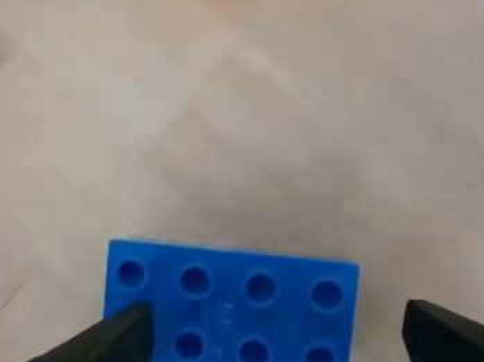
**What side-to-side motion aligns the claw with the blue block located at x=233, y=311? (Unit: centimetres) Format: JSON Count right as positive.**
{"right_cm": -1.1}

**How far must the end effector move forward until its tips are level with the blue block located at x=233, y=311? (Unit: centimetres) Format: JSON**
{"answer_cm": 0.5}

